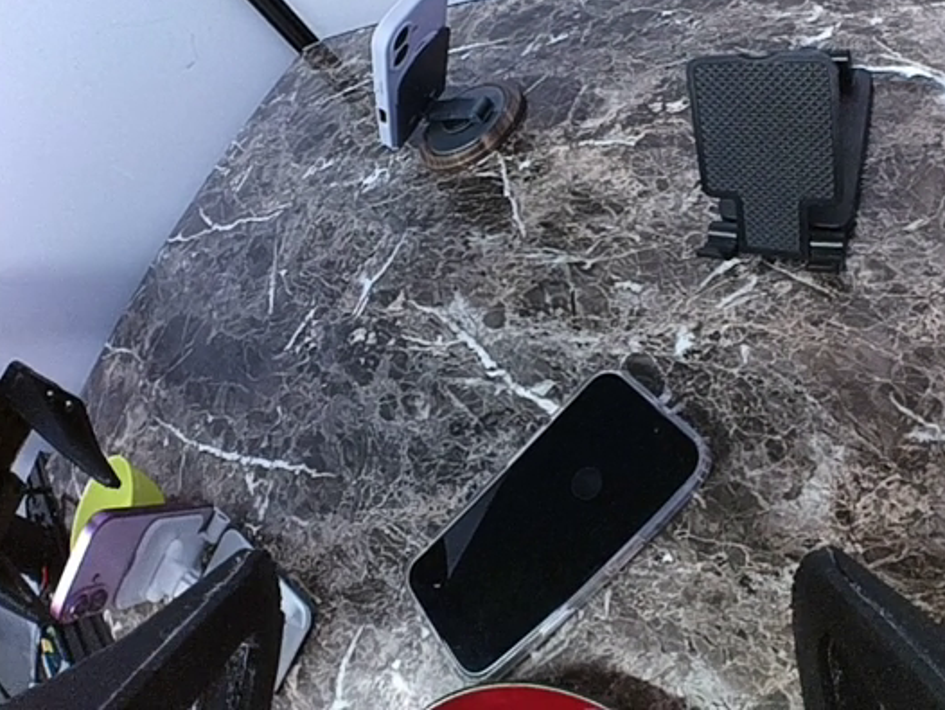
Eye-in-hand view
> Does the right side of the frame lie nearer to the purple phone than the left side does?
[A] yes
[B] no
[B] no
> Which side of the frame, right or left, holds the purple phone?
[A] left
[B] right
[A] left
